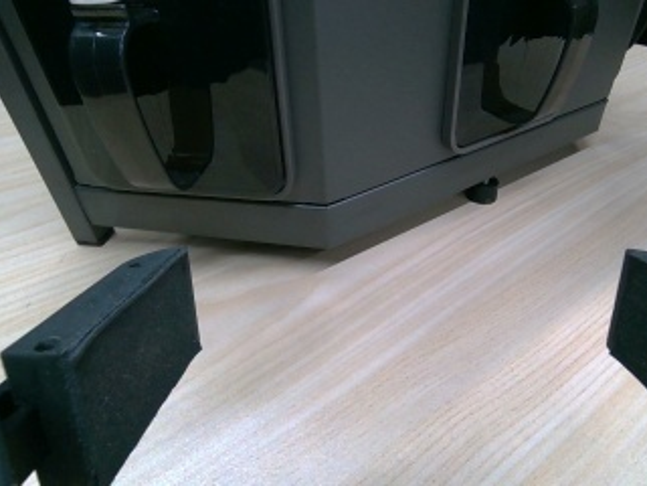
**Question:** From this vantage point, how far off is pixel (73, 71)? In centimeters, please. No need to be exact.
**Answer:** Pixel (73, 71) sits about 21 centimeters away.

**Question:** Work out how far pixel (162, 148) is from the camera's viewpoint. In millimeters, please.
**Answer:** Close to 224 millimeters.

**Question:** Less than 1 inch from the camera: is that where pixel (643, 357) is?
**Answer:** no

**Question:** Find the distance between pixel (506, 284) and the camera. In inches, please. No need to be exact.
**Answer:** Its depth is about 10 inches.

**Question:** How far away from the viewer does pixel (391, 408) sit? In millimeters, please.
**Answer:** The camera is 188 millimeters from pixel (391, 408).

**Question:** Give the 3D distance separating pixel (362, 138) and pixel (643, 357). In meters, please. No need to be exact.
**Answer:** I'd say 0.18 meters.

